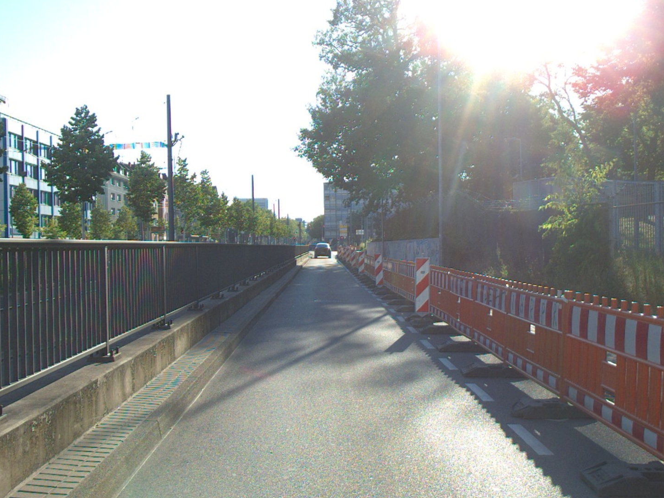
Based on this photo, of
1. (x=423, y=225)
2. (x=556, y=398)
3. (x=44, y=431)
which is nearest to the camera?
(x=44, y=431)

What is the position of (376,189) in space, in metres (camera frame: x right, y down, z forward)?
(3.26, -4.10, 53.73)

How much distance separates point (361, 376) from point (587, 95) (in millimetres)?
32832

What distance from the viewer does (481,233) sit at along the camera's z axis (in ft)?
98.6

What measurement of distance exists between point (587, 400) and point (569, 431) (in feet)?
1.09

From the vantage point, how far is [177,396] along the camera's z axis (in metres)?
6.98

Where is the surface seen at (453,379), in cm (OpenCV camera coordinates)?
(143, 147, 878)

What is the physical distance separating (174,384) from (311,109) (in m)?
57.2

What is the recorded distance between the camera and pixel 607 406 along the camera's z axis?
239 inches

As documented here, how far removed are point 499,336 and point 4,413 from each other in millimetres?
6746

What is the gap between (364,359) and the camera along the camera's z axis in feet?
34.0

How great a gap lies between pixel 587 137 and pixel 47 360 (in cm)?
3877

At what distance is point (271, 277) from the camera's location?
84.5ft

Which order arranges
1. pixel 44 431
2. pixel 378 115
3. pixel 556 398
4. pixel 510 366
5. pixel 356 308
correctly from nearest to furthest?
pixel 44 431, pixel 556 398, pixel 510 366, pixel 356 308, pixel 378 115

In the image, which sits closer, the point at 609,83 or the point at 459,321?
the point at 459,321

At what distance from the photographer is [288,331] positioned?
1365 centimetres

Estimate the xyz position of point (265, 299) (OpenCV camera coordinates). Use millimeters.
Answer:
(-1748, 1265, 19675)

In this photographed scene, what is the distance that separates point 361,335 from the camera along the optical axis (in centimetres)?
1311

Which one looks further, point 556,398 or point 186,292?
point 186,292

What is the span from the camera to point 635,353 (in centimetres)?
558

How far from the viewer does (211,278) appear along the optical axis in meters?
13.0

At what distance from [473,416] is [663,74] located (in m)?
33.1
